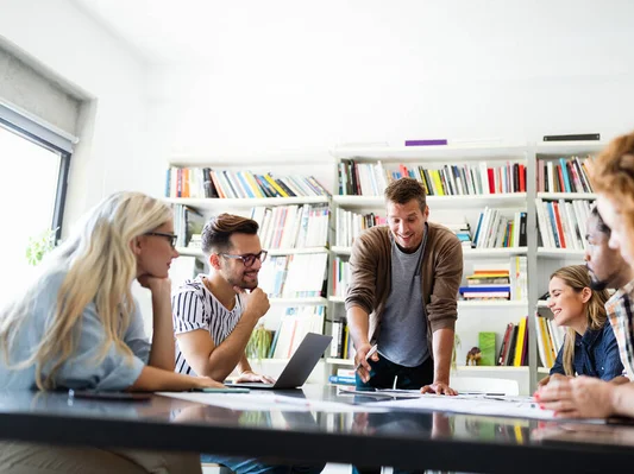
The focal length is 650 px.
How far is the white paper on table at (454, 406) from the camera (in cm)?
117.2
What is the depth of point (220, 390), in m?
1.35
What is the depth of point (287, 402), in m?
1.08
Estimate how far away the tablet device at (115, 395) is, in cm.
105.6
